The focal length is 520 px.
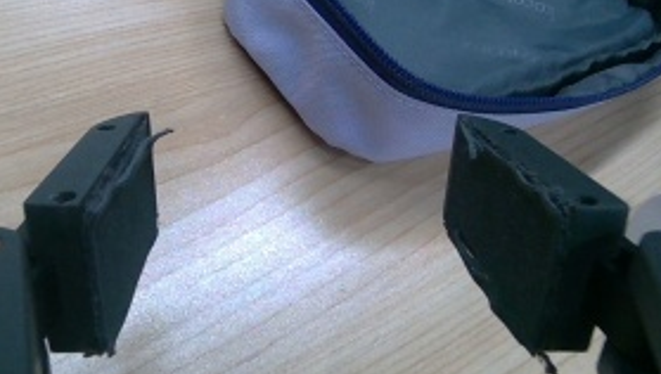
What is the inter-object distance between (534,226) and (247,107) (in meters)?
0.12

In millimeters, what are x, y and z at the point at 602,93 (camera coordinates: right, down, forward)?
(92, -32, 186)

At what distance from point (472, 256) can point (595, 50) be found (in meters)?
0.18

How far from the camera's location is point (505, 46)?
0.750 ft

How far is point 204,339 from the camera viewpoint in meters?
0.14

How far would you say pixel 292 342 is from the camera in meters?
0.14

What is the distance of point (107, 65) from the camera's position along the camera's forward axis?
17.2cm

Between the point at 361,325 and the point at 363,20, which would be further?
the point at 363,20

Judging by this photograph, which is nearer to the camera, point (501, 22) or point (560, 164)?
point (560, 164)

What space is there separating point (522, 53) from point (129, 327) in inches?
7.53

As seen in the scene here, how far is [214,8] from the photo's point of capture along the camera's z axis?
202 mm

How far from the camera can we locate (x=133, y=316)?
13.3cm

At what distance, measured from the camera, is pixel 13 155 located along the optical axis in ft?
0.47

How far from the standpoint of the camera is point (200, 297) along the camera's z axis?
14.1 cm

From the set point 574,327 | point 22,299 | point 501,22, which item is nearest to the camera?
point 22,299

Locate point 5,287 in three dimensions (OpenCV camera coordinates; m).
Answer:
(-0.040, 0.013, 0.060)

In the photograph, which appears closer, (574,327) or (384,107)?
(574,327)

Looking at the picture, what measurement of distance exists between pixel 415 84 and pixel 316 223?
0.05 meters

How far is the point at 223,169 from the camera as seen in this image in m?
0.16

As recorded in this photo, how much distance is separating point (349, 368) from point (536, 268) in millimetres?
76

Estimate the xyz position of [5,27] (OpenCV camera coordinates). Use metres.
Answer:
(-0.115, -0.057, 0.167)

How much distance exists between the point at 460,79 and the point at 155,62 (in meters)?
0.12

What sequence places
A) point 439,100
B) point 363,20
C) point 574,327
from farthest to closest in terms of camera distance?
point 363,20, point 439,100, point 574,327
